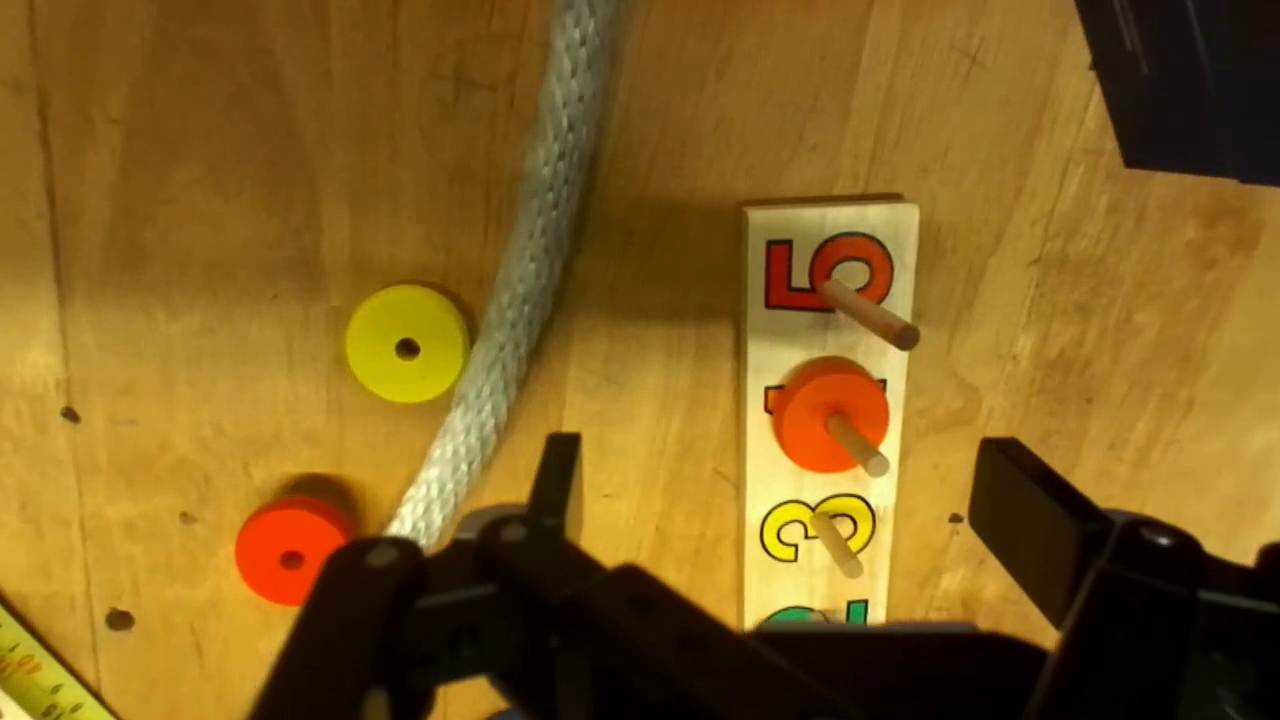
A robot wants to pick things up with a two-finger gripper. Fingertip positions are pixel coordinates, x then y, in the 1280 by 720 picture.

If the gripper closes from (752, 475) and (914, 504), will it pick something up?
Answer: No

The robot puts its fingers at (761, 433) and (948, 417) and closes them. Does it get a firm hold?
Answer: Yes

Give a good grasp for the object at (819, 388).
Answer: [[838, 492], [850, 354]]

